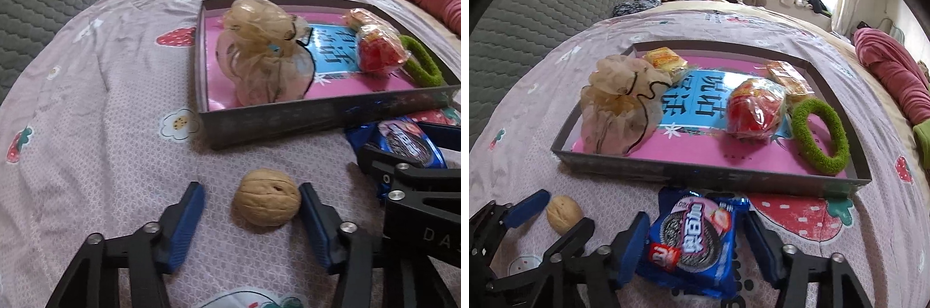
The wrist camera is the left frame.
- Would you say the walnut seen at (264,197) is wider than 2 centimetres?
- Yes
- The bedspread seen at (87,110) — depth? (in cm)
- 15.9 centimetres
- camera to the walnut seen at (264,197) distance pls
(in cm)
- 9.9 centimetres
